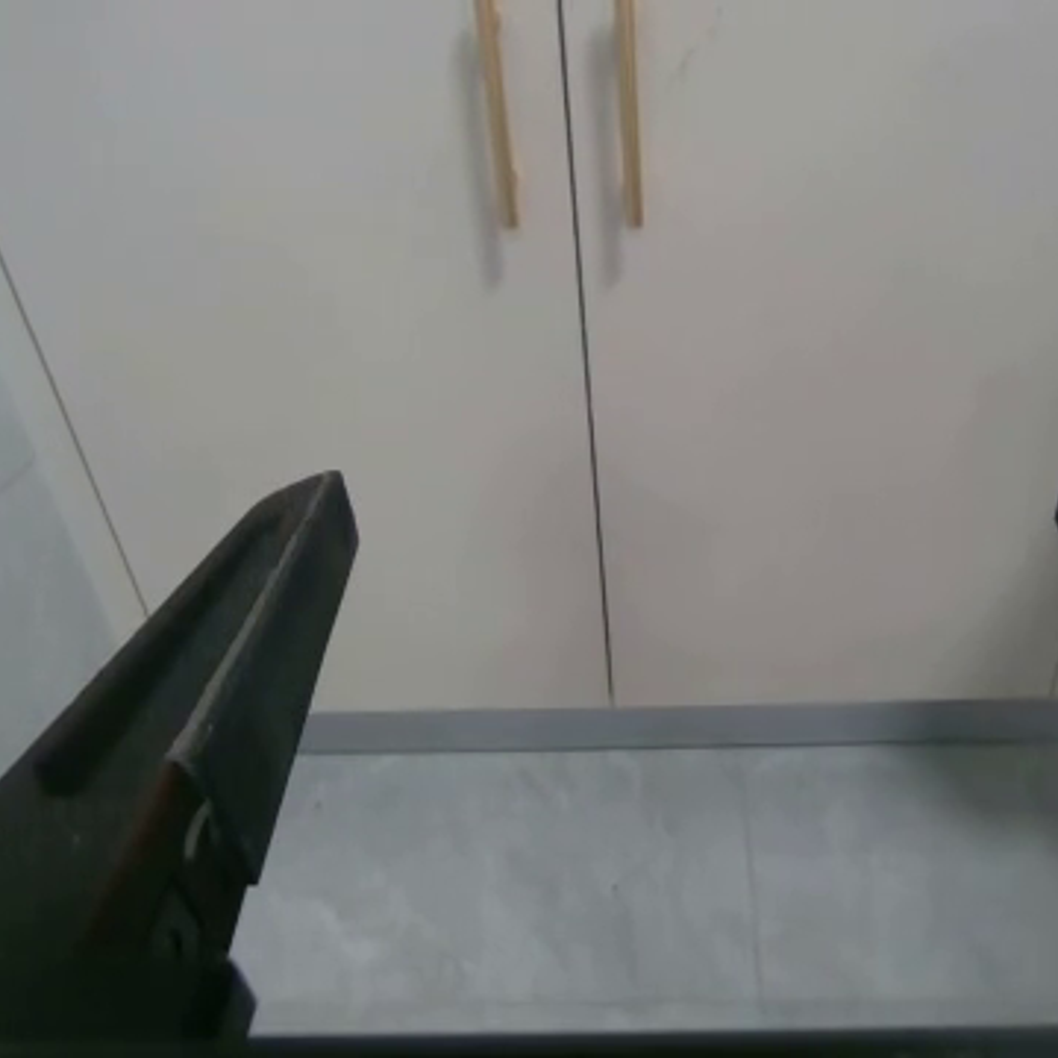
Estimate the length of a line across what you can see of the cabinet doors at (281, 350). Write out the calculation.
Real span ≈ 38.5 cm
Endpoints: (48, 368), (579, 328)
Apparent span = √((579 − 48)² + (368 − 328)²) = 533 px
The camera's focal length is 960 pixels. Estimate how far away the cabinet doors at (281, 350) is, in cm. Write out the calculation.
Distance from the camera = focal length × real span ÷ apparent span = 960 × 38.5 ÷ 533 = 69.3 cm
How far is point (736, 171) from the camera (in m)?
0.612
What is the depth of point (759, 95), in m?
0.585
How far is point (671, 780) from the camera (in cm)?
96.5
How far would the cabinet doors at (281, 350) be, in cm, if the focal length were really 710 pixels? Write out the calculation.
Distance from the camera = focal length × real span ÷ apparent span = 710 × 38.5 ÷ 533 = 51.3 cm
